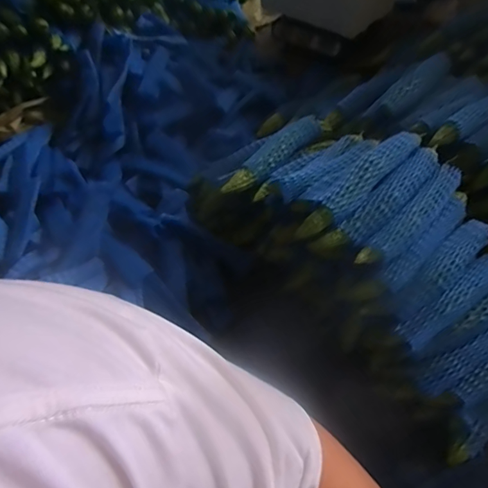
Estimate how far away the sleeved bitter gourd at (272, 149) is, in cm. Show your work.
Endpoints: (222, 193), (317, 119)
Actual size: about 26.5 cm
Size in pixels = sqrt((317 - 222)^2 + (193 - 119)^2) = 120 px
Focal length: about 410 px
Depth = focal length * actual size / size in pixels = 410 * 26.5 / 120 = 90.5 cm
